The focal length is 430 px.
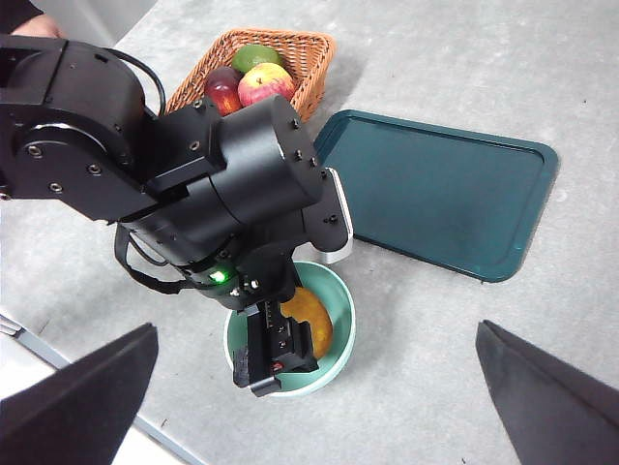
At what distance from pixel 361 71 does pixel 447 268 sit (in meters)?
0.319

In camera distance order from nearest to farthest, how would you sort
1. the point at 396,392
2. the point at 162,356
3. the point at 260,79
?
the point at 396,392, the point at 162,356, the point at 260,79

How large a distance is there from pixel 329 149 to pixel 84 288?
34.9 cm

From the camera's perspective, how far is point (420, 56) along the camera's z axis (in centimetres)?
58.0

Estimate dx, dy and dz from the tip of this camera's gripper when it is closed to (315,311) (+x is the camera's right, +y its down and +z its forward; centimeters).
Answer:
(-0.2, 4.2, 26.7)

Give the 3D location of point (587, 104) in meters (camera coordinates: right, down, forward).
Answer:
(0.288, -0.136, 0.467)

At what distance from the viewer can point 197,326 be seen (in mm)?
469

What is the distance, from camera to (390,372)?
0.387 meters

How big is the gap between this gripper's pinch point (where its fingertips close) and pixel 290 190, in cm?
11.4

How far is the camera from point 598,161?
431 millimetres

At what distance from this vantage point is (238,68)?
0.598 metres

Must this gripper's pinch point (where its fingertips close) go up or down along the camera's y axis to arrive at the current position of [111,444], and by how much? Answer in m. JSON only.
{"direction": "down", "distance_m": 0.019}

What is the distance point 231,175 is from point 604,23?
0.532 metres

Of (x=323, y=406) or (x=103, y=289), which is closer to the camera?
(x=323, y=406)

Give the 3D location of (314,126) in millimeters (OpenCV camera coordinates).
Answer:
(-3, -138, 572)

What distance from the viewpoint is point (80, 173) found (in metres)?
0.197

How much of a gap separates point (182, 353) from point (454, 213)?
1.038 feet

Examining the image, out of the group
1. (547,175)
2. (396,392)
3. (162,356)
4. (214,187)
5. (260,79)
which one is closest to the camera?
(214,187)

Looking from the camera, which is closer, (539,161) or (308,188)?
(308,188)

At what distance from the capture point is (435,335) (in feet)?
1.284

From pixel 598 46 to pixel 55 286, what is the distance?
28.32 inches

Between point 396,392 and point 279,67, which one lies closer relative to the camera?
point 396,392

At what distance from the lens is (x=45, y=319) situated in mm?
537

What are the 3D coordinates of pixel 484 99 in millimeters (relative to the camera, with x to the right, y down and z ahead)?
(195, -154, 512)

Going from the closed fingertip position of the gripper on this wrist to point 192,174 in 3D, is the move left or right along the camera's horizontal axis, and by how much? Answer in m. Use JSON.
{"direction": "left", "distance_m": 0.062}

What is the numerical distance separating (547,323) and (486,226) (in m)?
0.104

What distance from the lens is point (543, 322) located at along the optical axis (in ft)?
1.217
